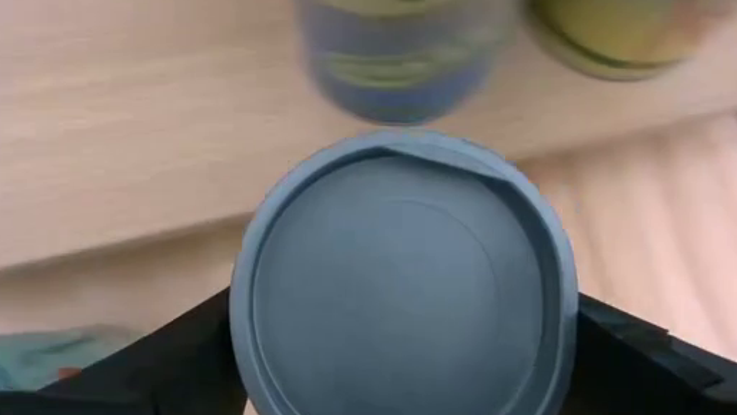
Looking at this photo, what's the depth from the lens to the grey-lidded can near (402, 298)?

From the lens, the grey-lidded can near (402, 298) is about 3.6 inches away.

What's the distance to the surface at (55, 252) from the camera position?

From the look of it, the surface at (55, 252) is 6.1 inches from the camera.

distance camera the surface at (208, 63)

Looking through the camera, the surface at (208, 63) is about 6.6 inches away.

